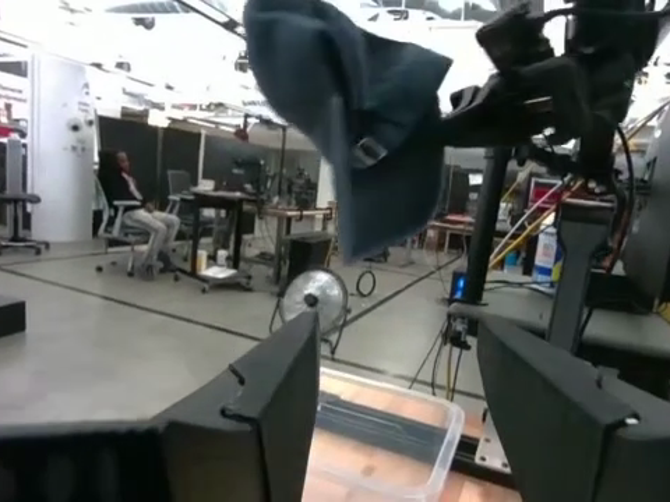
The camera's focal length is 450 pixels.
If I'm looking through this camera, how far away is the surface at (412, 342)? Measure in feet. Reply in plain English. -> The depth of the surface at (412, 342) is 12.0 ft.
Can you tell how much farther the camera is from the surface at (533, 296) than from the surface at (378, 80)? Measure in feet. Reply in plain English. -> The camera's distance to the surface at (533, 296) is greater than its distance to the surface at (378, 80) by 2.4 ft.
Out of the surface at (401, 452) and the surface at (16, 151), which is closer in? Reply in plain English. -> Comparing the surface at (401, 452) and the surface at (16, 151), the smaller distance from the camera belongs to the surface at (401, 452).
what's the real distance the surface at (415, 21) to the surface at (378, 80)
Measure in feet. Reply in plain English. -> The distance of the surface at (415, 21) from the surface at (378, 80) is about 14.7 ft.
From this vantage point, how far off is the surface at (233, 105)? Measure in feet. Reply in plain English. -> Judging by eye, the surface at (233, 105) is 17.3 ft from the camera.
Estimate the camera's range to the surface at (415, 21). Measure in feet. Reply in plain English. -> From the lens, the surface at (415, 21) is about 14.0 ft away.
